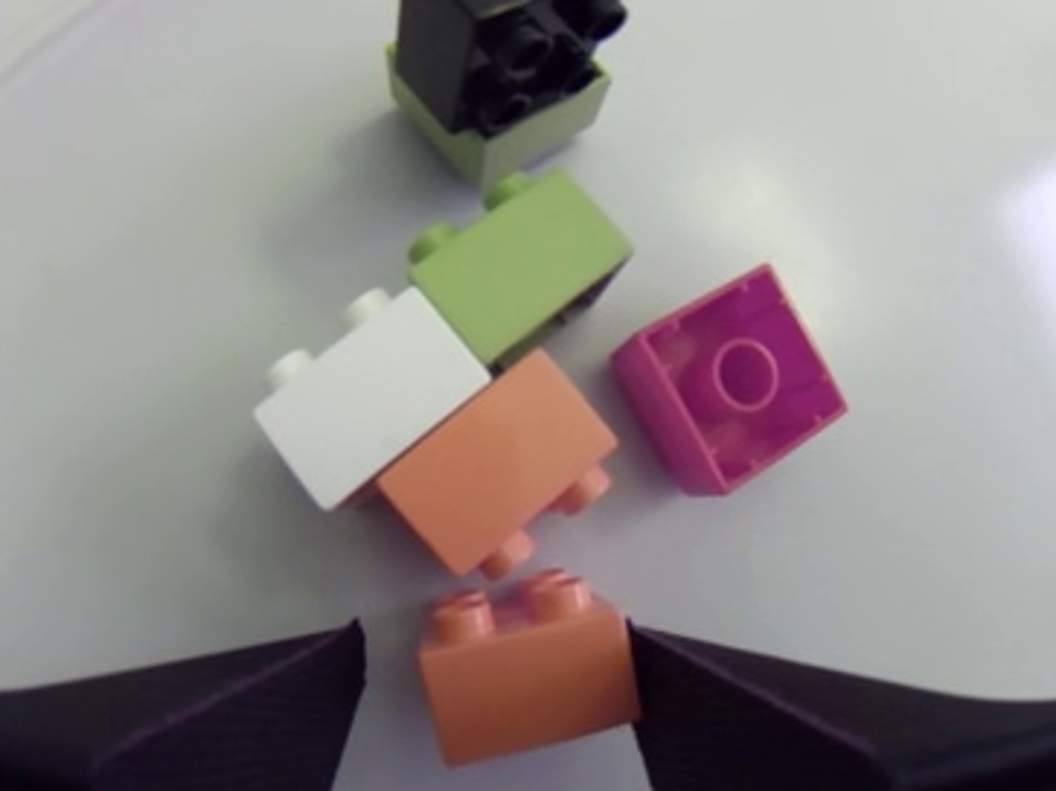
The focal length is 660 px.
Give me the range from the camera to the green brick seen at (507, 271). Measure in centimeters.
9.8
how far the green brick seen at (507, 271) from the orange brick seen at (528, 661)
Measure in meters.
0.059
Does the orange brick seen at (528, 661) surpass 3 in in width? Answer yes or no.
no
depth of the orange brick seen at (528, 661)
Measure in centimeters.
9.6
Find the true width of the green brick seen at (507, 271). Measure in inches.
0.8
